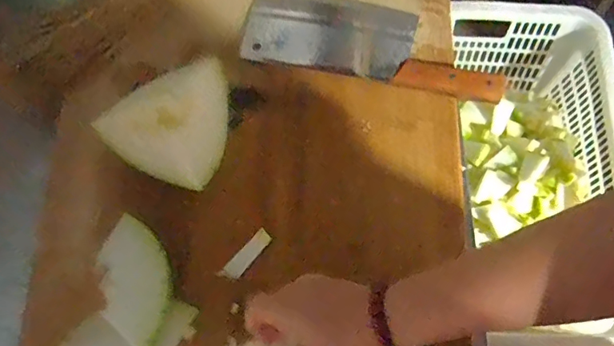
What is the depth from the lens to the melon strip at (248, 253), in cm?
49.7
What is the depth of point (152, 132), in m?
0.456
